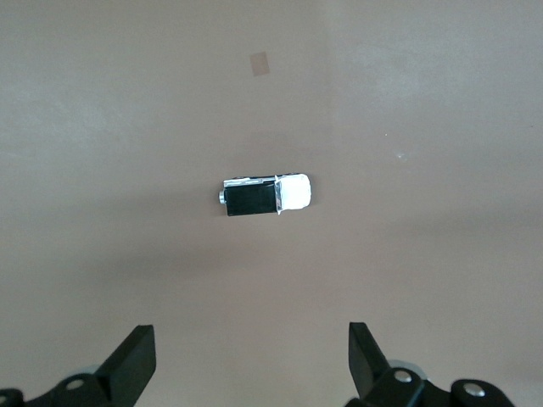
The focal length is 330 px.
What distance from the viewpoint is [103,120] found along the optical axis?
1.566ft

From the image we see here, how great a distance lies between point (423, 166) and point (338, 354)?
0.348m

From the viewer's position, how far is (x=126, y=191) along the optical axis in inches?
19.78

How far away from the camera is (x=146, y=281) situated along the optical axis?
0.539m

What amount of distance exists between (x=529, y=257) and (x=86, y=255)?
72.1cm

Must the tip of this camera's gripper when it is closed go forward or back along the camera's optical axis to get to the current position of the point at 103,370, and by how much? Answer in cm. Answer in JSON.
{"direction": "back", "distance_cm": 4.8}

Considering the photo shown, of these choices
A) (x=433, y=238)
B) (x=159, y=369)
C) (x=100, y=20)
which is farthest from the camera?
(x=159, y=369)

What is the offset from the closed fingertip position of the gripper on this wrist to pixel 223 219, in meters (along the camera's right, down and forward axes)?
(-0.069, -0.043, 0.351)

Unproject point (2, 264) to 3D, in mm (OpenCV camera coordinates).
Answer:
(-442, 94, 530)

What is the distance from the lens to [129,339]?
136 millimetres

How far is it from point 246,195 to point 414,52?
31.0 centimetres

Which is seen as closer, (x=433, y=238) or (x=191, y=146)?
(x=191, y=146)

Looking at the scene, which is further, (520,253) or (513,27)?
(520,253)

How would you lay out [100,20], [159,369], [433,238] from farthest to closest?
[159,369] > [433,238] > [100,20]

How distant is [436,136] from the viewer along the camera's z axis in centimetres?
48.6

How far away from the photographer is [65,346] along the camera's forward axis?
0.567m

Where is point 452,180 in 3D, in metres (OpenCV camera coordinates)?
(0.274, -0.041, 0.501)

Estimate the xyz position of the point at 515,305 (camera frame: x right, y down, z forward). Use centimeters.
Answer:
(41.0, 16.7, 55.3)

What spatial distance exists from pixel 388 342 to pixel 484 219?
0.261 meters

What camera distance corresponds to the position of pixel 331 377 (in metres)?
0.587

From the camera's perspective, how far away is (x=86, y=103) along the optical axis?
47.1 cm

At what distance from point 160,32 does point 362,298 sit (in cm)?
50.7

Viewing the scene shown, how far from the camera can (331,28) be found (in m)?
0.450

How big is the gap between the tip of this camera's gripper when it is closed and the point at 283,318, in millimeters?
413

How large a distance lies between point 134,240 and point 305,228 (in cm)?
27.2

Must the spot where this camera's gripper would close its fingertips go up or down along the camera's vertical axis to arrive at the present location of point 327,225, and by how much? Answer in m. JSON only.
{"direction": "up", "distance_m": 0.033}
